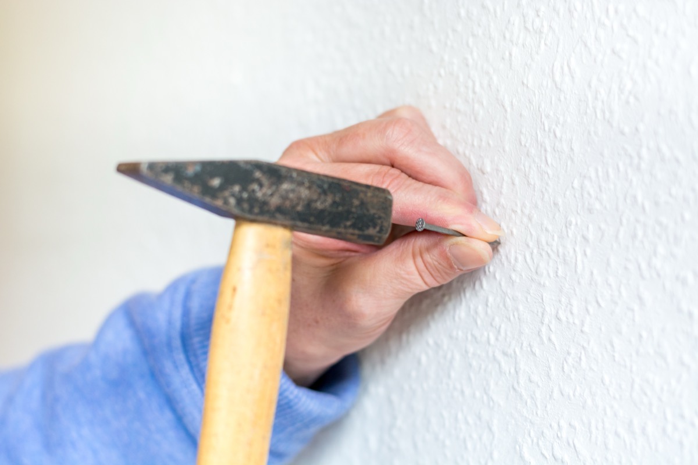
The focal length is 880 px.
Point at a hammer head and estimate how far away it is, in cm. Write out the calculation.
Location: (276, 196)
Edge pixels: (118, 167), (391, 217)
Span in pixels = sqrt((391 - 118)^2 + (217 - 167)^2) = 278 px
Real span ≈ 9.6 cm
Depth = focal length * real span / span in pixels = 880 * 9.6 / 278 = 30.4 cm
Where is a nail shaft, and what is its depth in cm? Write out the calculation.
Location: (444, 231)
Edge pixels: (415, 223), (499, 244)
Span in pixels = sqrt((499 - 415)^2 + (244 - 223)^2) = 87 px
Real span ≈ 3.3 cm
Depth = focal length * real span / span in pixels = 880 * 3.3 / 87 = 33.4 cm
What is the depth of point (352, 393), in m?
0.46
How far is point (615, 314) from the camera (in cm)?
32.2
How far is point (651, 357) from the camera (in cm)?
31.2
